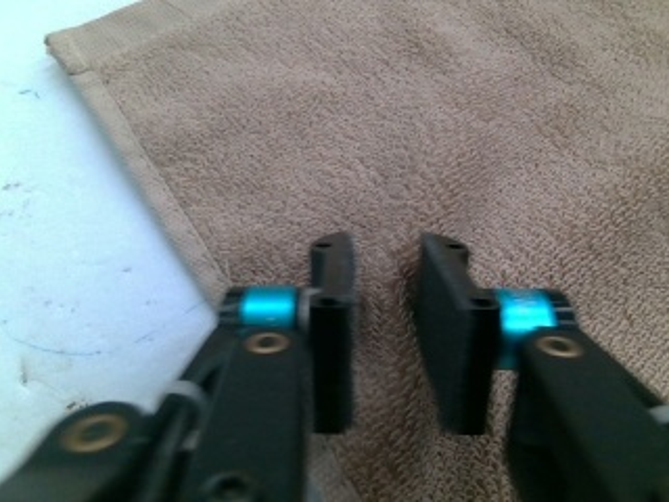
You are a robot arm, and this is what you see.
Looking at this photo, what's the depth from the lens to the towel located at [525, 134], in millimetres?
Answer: roughly 126 millimetres
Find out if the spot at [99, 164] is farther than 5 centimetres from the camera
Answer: yes
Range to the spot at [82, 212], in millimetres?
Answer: roughly 120 millimetres
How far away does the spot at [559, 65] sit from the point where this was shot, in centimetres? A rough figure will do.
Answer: roughly 15 centimetres
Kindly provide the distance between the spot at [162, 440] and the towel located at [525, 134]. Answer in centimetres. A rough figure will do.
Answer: roughly 12 centimetres
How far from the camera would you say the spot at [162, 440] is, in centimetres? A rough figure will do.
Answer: roughly 6 centimetres
